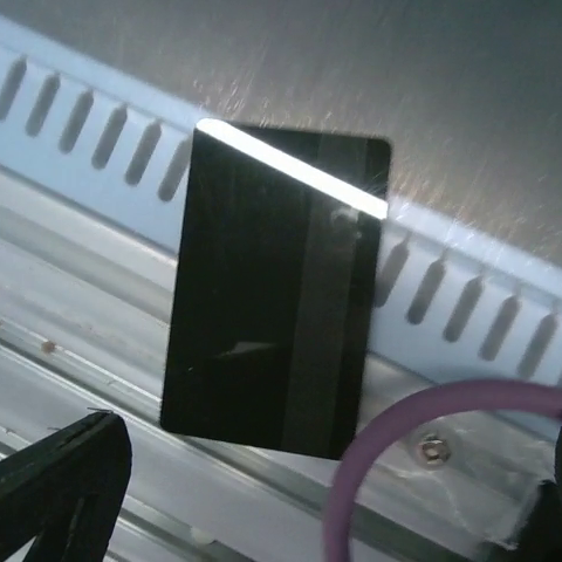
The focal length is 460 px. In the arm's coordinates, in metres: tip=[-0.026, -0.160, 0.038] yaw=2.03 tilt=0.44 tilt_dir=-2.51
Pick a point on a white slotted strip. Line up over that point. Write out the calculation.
White slotted strip: pixel (75, 130)
Going straight down, the gripper lands at: (350, 403)
Offset right in the image ≈ -0.079 m
Offset up in the image ≈ 0.074 m
Image right, in the arm's axes = (cos(yaw), sin(yaw)) = (cos(2.03), sin(2.03)) = (-0.443, 0.896)
Image up, in the arm's axes = (-sin(yaw), cos(yaw)) = (-0.896, -0.443)
Move = offset right × image right + offset up × image up = -0.079 × (-0.443, 0.896) + 0.074 × (-0.896, -0.443) = (-0.031, -0.104) m
Target = tip + move = (-0.026, -0.160) + (-0.031, -0.104) = (-0.057, -0.264) m
Distance to move = √((-0.031)² + (-0.104)²) = 0.109 m
Lined up already (within 0.02 m)? 0.109 ≥ 0.02, so no
